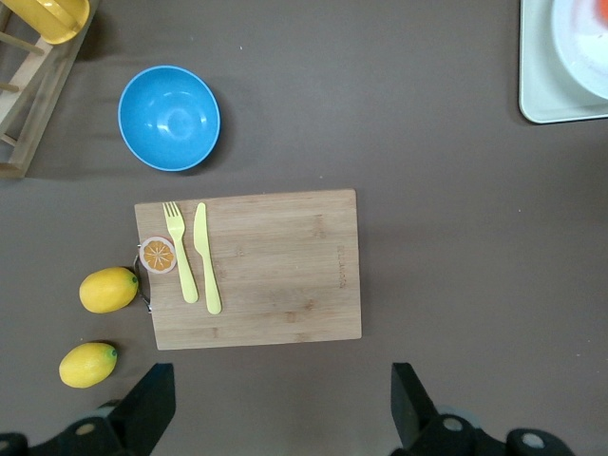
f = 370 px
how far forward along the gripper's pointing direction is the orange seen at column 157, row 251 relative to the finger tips about 0.388 m
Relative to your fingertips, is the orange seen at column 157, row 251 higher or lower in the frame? higher
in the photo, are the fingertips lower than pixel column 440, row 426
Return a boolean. false
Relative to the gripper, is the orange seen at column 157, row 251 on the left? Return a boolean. true
